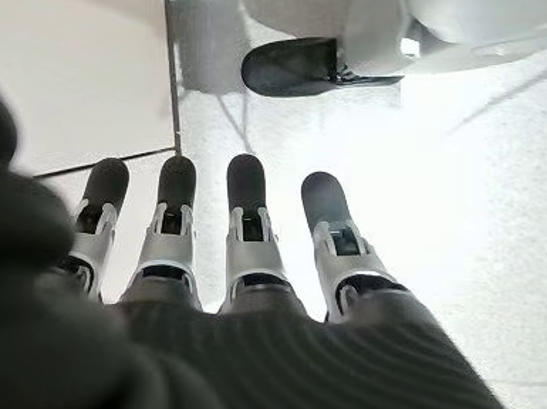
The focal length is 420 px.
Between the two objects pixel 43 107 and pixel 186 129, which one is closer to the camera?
pixel 43 107

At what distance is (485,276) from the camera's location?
0.54 metres

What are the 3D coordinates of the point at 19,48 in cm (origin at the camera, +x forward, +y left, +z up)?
(19.6, 13.3, 8.2)

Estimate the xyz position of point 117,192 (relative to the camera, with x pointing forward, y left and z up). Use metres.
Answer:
(0.115, 0.044, 0.003)

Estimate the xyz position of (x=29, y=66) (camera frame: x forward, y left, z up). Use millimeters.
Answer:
(205, 132, 76)

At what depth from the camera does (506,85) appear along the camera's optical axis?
0.51 m

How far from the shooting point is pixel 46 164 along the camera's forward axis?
0.724 feet

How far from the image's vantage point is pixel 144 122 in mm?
365

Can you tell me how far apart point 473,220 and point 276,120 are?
24.2cm

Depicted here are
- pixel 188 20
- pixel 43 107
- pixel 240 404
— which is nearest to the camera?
pixel 240 404

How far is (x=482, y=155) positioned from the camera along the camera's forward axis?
517mm

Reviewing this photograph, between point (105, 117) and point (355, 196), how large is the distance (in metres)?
0.32

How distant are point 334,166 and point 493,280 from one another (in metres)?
0.21

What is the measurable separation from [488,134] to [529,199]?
82 millimetres

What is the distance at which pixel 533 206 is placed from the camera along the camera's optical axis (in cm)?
52.5

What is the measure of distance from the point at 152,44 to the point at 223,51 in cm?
12.5

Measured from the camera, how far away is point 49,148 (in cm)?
22.4

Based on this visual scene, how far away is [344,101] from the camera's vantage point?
1.665ft

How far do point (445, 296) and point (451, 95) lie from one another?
22.4cm

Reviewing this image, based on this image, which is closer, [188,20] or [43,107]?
[43,107]

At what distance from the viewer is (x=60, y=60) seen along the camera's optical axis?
23.4cm

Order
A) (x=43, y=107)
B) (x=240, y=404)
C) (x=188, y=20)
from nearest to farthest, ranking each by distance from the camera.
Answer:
(x=240, y=404)
(x=43, y=107)
(x=188, y=20)
